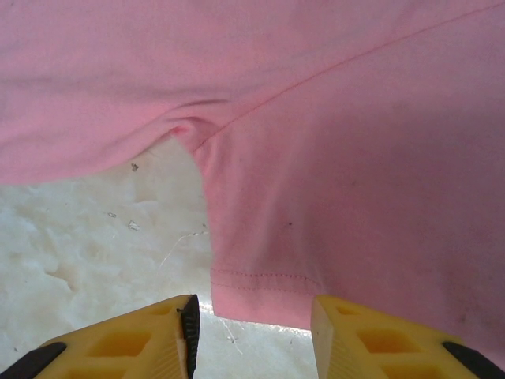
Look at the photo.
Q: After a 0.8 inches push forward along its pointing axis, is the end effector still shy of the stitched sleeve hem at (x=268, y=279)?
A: Yes.
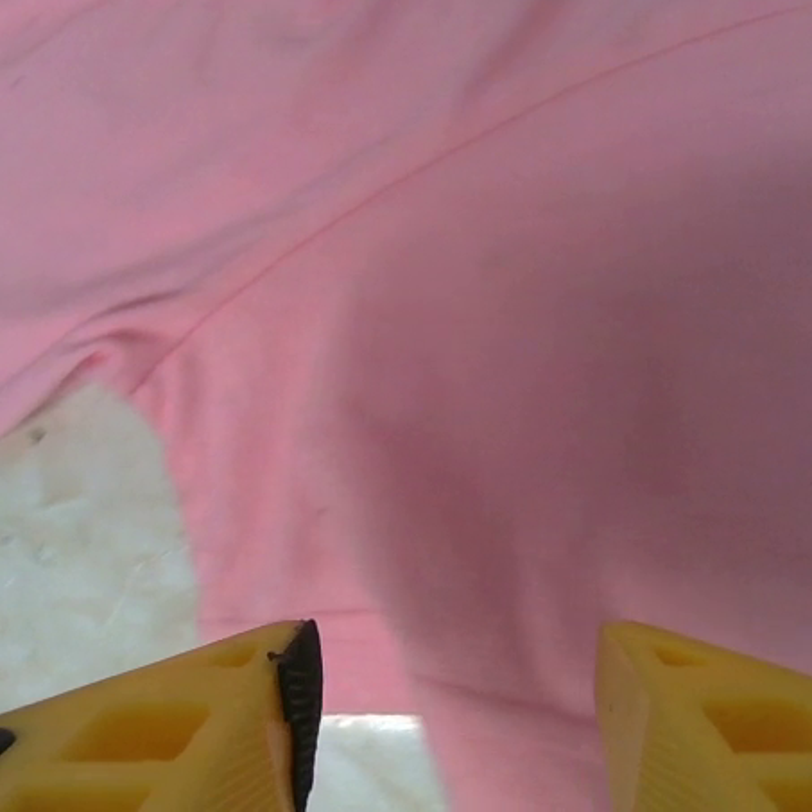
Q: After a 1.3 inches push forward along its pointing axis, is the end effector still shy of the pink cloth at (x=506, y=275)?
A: Yes.
